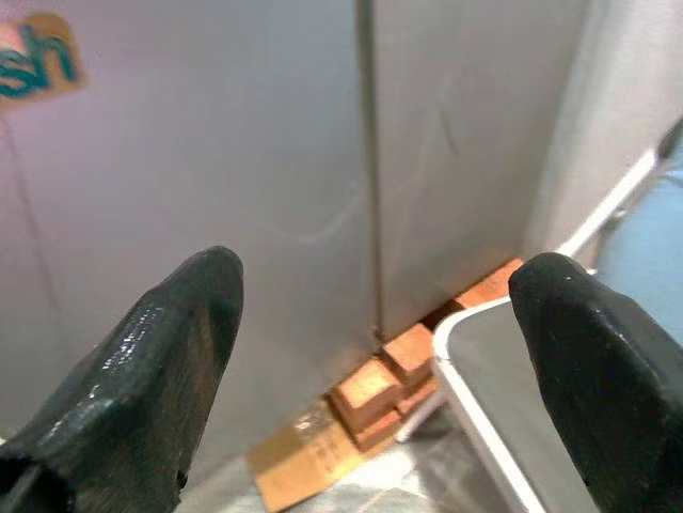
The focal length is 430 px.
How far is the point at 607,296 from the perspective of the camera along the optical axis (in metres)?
0.074

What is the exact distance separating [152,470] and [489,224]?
796 mm

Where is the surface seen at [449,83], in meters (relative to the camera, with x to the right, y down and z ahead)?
(0.130, -0.200, 0.519)

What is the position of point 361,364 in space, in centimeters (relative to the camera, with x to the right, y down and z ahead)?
(3.6, 21.0, 79.5)

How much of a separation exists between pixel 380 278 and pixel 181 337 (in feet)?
2.031

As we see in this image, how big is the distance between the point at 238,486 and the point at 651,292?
777mm

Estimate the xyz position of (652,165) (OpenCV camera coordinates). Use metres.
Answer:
(0.380, -0.104, 0.526)

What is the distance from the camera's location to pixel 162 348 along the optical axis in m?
0.062

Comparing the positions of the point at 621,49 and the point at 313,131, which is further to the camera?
the point at 621,49

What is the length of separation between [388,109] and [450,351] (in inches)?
11.90

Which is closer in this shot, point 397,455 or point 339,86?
point 339,86

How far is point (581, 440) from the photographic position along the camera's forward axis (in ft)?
0.250

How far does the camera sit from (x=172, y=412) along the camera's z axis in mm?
65

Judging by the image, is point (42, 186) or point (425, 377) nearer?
point (42, 186)

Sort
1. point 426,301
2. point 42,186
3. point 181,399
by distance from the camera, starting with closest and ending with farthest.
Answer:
point 181,399 < point 42,186 < point 426,301

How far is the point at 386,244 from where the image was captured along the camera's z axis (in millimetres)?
630

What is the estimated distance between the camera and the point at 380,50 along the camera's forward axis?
439 millimetres

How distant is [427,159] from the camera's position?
1.888 ft

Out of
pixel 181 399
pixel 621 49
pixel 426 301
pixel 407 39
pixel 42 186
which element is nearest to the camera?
pixel 181 399

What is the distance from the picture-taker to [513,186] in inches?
30.57

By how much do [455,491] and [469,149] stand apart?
0.612 meters

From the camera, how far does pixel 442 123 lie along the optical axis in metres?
0.550

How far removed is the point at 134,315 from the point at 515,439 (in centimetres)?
48.2
